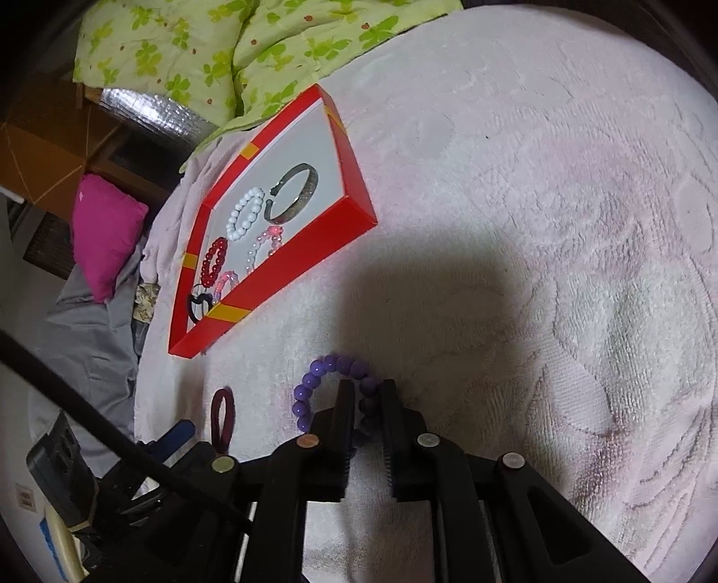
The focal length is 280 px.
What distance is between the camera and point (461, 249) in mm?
125

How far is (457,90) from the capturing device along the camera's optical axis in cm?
16.0

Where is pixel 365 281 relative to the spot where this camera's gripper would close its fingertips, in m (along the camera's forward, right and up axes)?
(0.023, -0.001, 0.056)

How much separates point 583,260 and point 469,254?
5.6 centimetres

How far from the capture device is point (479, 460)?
7.3 cm

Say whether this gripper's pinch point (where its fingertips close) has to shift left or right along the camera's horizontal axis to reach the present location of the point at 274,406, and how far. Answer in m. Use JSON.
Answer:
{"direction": "left", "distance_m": 0.060}

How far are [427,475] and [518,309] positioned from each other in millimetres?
75

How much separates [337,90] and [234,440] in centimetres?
43.4

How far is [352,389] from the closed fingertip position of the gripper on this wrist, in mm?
19

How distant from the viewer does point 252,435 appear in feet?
0.569

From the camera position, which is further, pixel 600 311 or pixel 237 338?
pixel 237 338

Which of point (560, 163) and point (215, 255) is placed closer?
point (560, 163)

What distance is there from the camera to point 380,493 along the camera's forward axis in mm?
110

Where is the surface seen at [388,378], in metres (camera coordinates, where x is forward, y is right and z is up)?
(0.127, 0.012, -0.029)

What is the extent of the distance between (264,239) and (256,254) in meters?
0.016

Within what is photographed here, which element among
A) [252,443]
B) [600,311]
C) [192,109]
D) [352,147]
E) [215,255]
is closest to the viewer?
[600,311]

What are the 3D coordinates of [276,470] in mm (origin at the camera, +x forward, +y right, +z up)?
(65, -24, -43)

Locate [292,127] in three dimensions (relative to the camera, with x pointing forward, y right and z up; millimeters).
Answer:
(291, -94, 247)

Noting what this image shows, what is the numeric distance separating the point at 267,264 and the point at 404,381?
0.111 meters

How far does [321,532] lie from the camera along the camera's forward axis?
0.120 metres

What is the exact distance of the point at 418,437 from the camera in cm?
7.9

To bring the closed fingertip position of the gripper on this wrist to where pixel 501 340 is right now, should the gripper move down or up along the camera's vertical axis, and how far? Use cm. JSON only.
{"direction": "up", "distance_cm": 2.6}

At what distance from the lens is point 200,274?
0.325 m

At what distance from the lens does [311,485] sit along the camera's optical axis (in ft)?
0.218

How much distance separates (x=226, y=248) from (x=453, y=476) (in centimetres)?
30.4

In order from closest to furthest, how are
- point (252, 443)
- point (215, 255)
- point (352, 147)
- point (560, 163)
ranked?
point (560, 163), point (252, 443), point (352, 147), point (215, 255)
